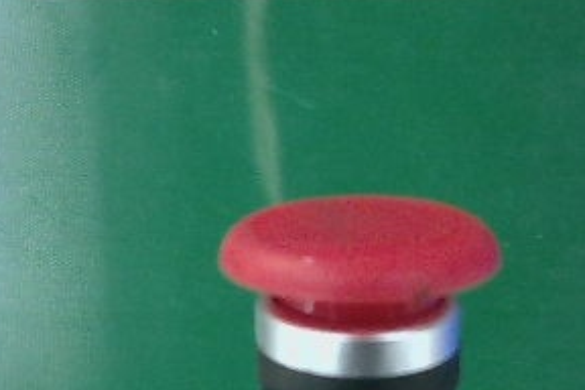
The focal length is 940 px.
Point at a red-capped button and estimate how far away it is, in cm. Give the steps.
Pixel: (344, 261)
Edge pixels: (220, 262), (498, 262)
Apparent span = 498 - 220 = 278 px
Physical span: about 4.1 cm
Depth = focal length * physical span / apparent span = 940 * 4.1 / 278 = 13.9 cm
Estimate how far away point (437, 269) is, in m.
0.132
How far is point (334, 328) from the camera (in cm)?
13.1
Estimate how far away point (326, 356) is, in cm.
13.0
